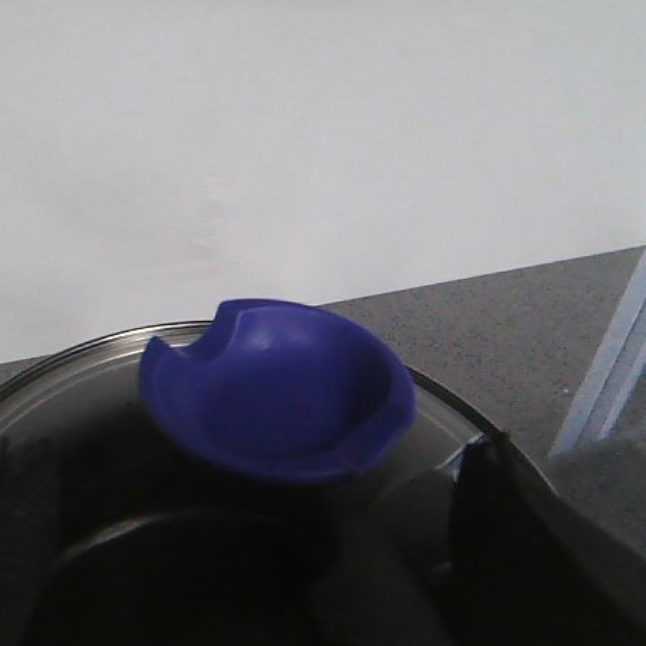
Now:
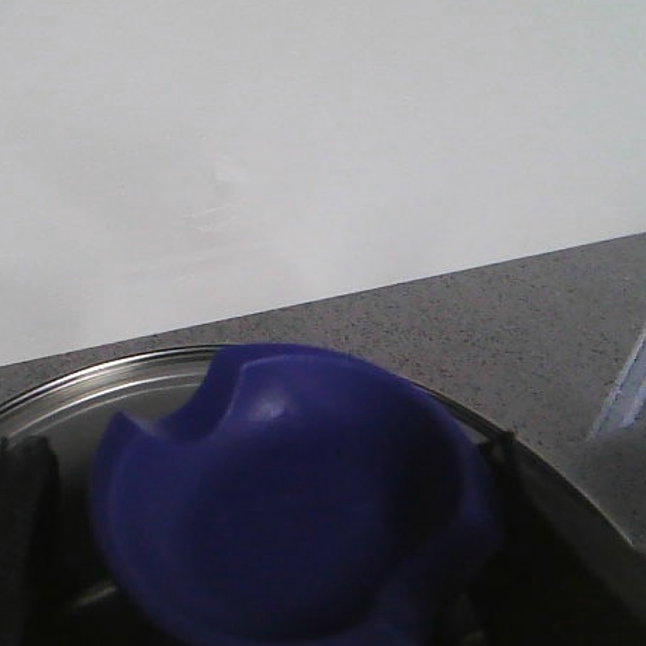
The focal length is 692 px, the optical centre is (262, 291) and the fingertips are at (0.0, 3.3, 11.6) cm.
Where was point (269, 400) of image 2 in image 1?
[260, 337]
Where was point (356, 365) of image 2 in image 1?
[322, 314]
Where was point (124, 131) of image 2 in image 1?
[125, 156]
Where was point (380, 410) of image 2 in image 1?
[338, 343]
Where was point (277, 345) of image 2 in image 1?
[265, 300]
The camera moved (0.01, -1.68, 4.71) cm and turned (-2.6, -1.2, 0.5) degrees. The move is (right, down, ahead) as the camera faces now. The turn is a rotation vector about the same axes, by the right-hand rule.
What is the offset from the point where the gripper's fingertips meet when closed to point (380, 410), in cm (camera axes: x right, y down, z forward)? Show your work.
In image 1: (338, 343)
Lens distortion: small
With the camera's turn undone = (338, 343) rotated by (2.6, 1.2, -0.5) degrees = (353, 311)
Shift in y = 311 - 410 = -99 px
Pixels from centre = 311 - 291 = 20 px
Depth = (focal length * move down - pixels from centre * move ahead) / shift = (692 * (-1.68) - 20 * 4.71) / (-99) = (-1162.56 - 94.2) / (-99) = -1256.76 / (-99) = 12.7 cm
Right of the camera = (x - centre x) * depth / focal length = (380 - 262) * 12.7 / 692 = 2.2 cm
Down from the camera = (y - centre y) * depth / focal length = (410 - 291) * 12.7 / 692 = 2.2 cm
From the fingertips = (right, down, depth) - fingertips = (2.2, 2.2, 12.7) - (0.0, 3.3, 11.6) = (2.2, -1.1, 1.1) cm
Between the fingers? maybe
